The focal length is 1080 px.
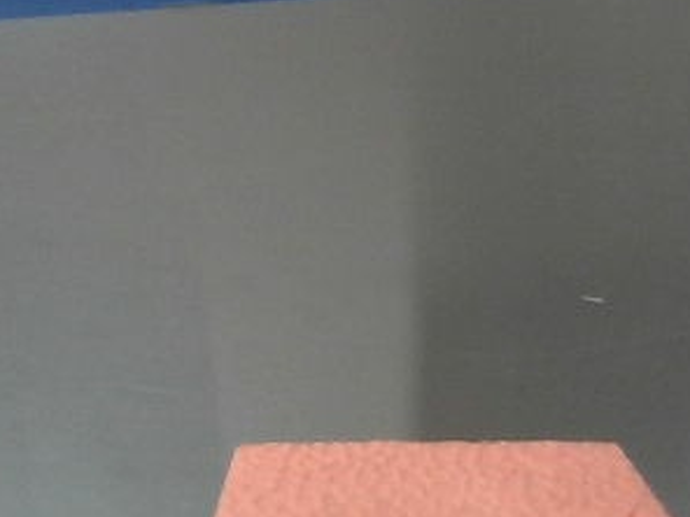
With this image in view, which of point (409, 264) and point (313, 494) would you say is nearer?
point (313, 494)

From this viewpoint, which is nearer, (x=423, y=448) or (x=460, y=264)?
(x=423, y=448)

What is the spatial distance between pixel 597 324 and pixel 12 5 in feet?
0.494

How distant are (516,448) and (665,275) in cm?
10.1

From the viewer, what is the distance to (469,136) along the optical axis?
24.5cm

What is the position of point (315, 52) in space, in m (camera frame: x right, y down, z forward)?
(-0.007, -0.047, 0.245)

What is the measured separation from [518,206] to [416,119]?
0.099ft

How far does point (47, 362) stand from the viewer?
9.71 inches

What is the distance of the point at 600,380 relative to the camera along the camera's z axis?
0.804ft

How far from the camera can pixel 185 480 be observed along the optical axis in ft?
0.810

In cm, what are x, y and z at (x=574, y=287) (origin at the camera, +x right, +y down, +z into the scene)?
(5.2, 0.7, 24.5)

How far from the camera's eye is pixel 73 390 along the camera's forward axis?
24.7cm

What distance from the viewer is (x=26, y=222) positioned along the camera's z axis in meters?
0.246

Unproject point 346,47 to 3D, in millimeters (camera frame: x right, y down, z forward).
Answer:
(0, -48, 244)

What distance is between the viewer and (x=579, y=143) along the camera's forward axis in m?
0.244

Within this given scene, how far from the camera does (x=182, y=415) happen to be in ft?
0.809

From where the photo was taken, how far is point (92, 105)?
0.805ft

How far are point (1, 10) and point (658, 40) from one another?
5.84 inches
